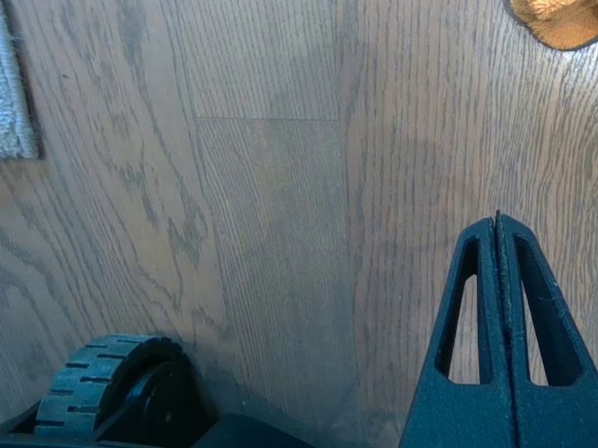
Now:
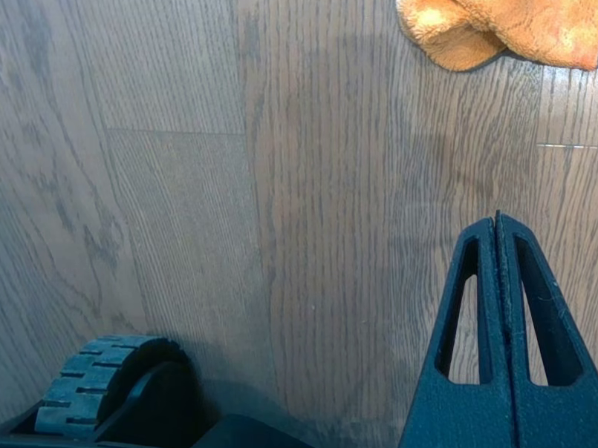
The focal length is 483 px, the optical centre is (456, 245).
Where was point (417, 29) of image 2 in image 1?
[539, 3]
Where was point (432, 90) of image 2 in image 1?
[535, 70]
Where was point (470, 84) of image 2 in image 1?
[574, 63]
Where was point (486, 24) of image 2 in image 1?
out of view
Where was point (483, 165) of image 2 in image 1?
[583, 146]
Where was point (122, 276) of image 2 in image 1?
[206, 268]
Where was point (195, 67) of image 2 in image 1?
[290, 50]
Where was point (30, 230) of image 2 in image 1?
[114, 223]
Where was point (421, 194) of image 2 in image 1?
[518, 178]
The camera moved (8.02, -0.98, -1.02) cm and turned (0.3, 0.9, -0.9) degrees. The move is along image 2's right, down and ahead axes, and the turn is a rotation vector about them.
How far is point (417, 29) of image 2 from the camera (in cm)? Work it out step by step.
Match in image 1: (539, 3)
Lens distortion: small
Corrected for the turn = (539, 3) rotated by (-0.3, -0.9, 0.9) degrees = (535, 8)
Shift in x = 535 - 417 = 118 px
Pixels from centre = 535 - 456 = 79 px
Depth = (focal length · move right - pixels from centre · move ahead) / shift = (483 · 8.02 - 79 · (-1.02)) / 118 = (3873.66 - (-80.58)) / 118 = 3954.24 / 118 = 33.5 cm
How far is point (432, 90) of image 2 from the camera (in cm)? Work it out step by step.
Match in image 1: (535, 70)
Lens distortion: small
Corrected for the turn = (535, 70) rotated by (-0.3, -0.9, 0.9) degrees = (530, 74)
Shift in x = 530 - 432 = 98 px
Pixels from centre = 530 - 456 = 74 px
Depth = (focal length · move right - pixels from centre · move ahead) / shift = (483 · 8.02 - 74 · (-1.02)) / 98 = (3873.66 - (-75.48)) / 98 = 3949.14 / 98 = 40.3 cm
